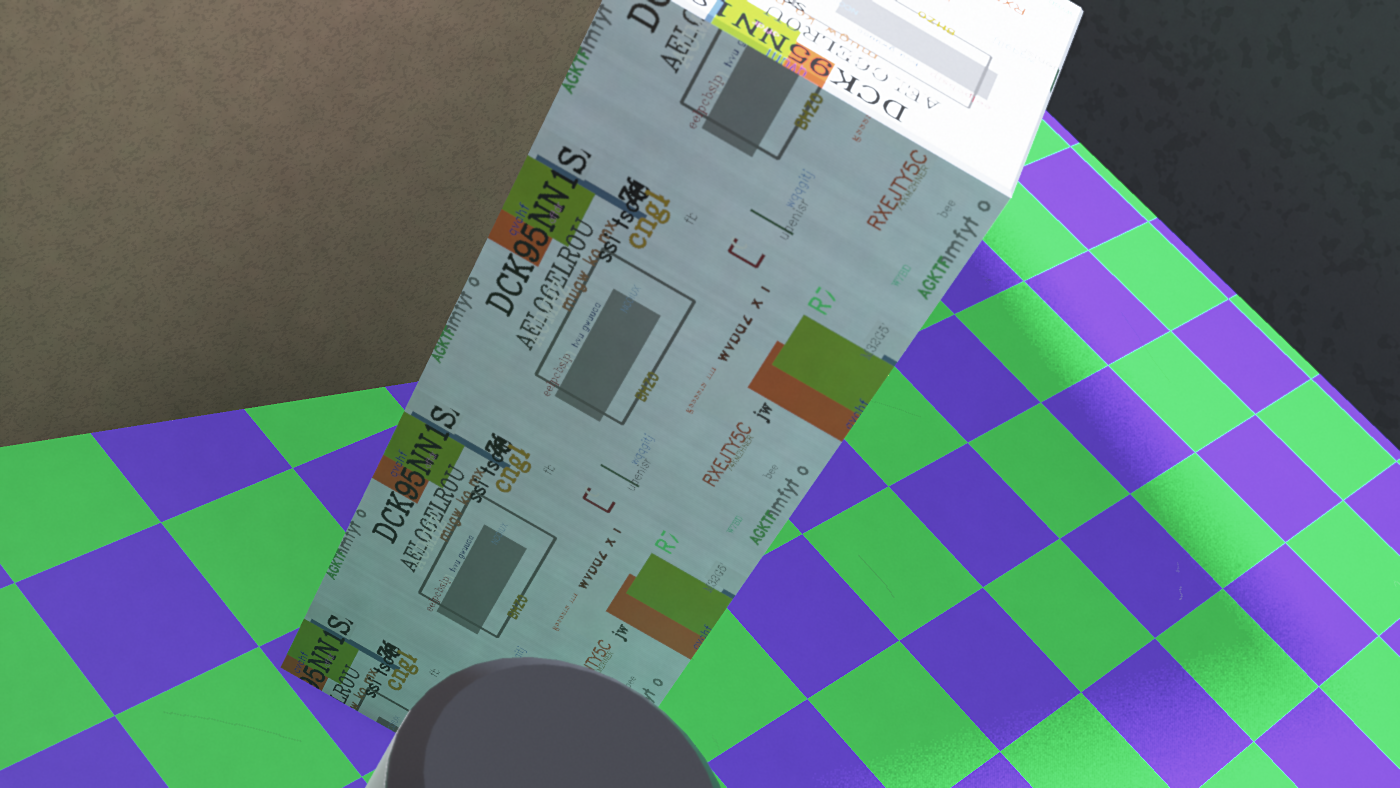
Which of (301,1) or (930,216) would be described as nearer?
(930,216)

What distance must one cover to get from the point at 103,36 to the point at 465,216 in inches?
4.60

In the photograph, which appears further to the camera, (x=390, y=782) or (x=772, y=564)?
(x=772, y=564)

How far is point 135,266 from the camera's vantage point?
45.8 centimetres

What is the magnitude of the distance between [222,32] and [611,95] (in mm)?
95

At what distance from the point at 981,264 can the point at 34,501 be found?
1.016ft

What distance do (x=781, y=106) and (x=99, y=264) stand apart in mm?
168

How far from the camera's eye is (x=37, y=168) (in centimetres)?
42.1

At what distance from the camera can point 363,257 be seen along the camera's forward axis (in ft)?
1.625

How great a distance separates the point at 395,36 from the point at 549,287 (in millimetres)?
82

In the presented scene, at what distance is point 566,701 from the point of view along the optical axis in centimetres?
32.5

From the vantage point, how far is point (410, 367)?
1.773 feet

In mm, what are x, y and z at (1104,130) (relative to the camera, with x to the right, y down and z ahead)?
(147, -96, 811)

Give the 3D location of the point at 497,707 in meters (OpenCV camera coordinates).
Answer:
(-0.029, 0.045, 0.319)

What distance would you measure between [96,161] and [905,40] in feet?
0.533

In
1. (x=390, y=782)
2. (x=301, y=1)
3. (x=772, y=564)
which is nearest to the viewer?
(x=390, y=782)

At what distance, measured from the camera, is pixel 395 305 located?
0.516 meters

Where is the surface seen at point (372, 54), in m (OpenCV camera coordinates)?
(-0.065, -0.068, 0.443)

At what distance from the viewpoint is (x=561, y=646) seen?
0.442 metres

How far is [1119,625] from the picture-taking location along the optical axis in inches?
23.34

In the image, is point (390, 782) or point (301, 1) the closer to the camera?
point (390, 782)

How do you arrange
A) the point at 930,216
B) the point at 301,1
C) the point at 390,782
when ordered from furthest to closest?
the point at 301,1, the point at 930,216, the point at 390,782

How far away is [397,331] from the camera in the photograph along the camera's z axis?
1.723ft
